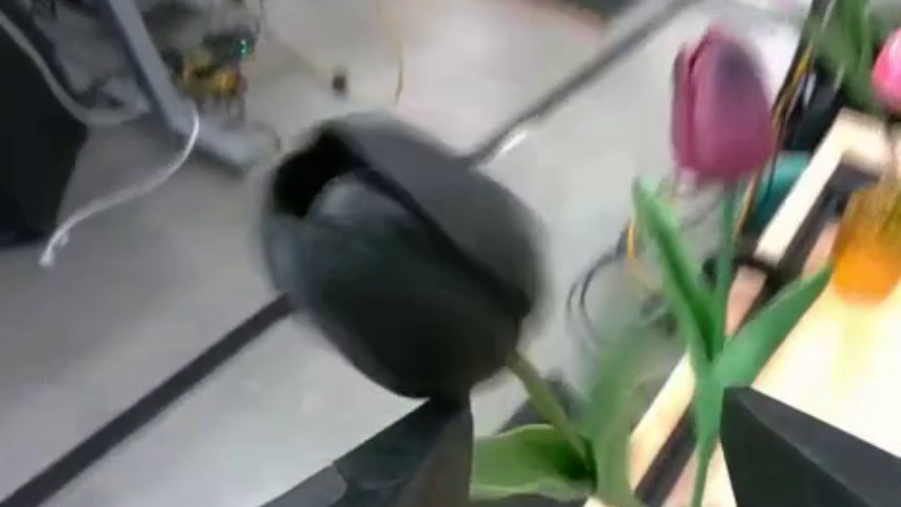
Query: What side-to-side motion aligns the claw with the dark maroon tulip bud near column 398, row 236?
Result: 32 millimetres left
